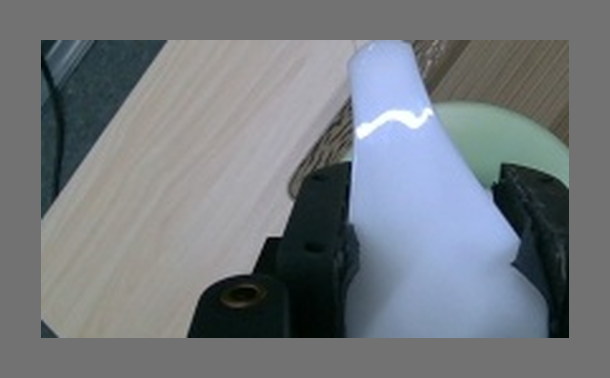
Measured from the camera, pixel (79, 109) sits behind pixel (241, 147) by 80.7 cm.
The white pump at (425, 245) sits 8.8 cm from the camera.
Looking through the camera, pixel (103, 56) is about 127.7 cm away.
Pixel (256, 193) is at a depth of 48.1 cm.
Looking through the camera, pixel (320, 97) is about 46.4 cm away.
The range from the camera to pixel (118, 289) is 52.4 cm.
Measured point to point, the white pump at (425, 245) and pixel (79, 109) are 132.4 cm apart.
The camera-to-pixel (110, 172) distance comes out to 52.8 cm.
